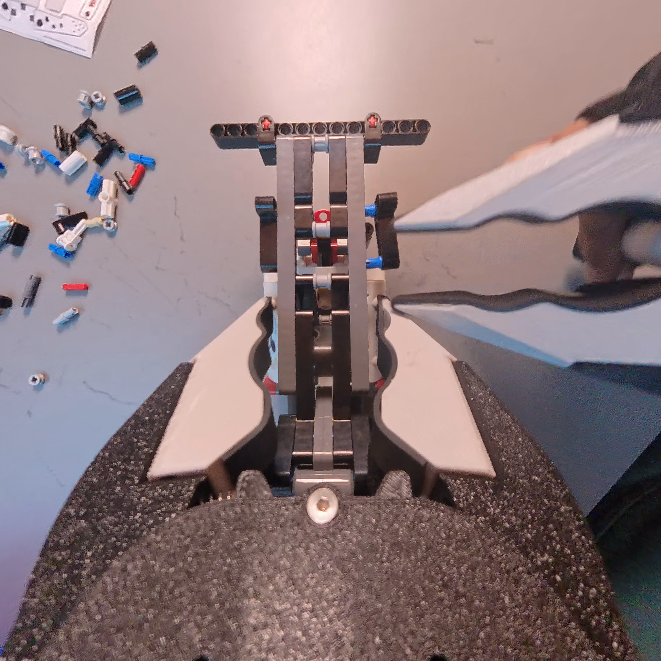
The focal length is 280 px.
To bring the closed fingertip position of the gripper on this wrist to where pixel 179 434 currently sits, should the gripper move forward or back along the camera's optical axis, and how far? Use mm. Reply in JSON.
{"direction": "back", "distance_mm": 84}

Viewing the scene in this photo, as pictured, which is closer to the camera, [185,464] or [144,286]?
[185,464]

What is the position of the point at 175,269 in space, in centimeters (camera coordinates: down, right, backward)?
(-4.3, -11.0, -19.6)

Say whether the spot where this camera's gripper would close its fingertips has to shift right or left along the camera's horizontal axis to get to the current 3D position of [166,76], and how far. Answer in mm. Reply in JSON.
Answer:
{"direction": "left", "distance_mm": 117}

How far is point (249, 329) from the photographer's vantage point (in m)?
0.11

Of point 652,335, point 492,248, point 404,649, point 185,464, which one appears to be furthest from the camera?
point 492,248

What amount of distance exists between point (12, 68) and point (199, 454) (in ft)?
1.05

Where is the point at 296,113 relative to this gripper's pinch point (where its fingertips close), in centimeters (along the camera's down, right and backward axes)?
(-13.9, -2.4, -4.3)

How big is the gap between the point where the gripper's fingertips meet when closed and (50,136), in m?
0.24

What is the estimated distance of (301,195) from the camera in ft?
0.41

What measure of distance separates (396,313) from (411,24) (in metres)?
0.22

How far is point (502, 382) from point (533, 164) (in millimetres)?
149

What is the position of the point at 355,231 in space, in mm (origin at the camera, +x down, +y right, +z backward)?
(-44, 11, -124)

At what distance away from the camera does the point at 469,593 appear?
42 mm

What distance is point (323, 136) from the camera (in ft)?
0.41

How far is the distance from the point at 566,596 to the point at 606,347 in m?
0.08

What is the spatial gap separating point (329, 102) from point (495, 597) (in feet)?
0.83

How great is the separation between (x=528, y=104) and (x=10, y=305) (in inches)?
15.29

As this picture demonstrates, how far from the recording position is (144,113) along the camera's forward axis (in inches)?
7.75

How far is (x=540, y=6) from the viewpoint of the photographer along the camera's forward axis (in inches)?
7.59

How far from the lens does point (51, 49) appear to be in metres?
0.20

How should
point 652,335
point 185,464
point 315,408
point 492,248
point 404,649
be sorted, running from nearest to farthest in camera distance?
point 404,649 < point 185,464 < point 652,335 < point 315,408 < point 492,248

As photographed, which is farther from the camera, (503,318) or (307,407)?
(307,407)

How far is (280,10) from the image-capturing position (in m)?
0.20

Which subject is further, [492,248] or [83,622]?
[492,248]

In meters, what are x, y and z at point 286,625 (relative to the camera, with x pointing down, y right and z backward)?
(0.042, -0.006, -0.039)

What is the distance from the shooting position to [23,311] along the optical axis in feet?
0.65
